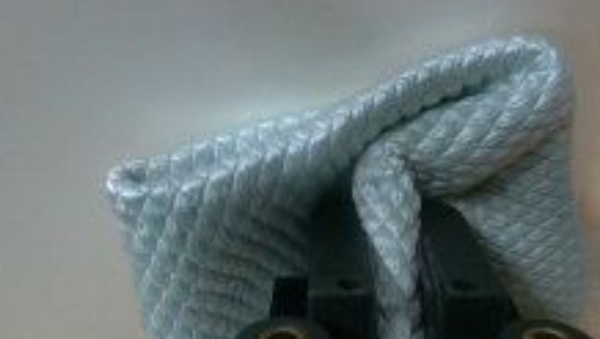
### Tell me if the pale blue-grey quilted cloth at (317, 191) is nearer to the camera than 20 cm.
yes

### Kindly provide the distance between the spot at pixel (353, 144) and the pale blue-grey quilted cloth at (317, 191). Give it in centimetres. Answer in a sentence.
My estimate is 1.0 cm.

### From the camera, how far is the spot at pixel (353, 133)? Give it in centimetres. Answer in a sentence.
I'd estimate 9.8 cm.

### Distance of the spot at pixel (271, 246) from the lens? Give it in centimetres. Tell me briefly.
Looks like 9.9 cm.

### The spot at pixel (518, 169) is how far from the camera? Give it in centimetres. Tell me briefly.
Looks like 10.6 cm.

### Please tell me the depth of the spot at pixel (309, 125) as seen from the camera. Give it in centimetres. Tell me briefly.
About 9.7 cm from the camera.

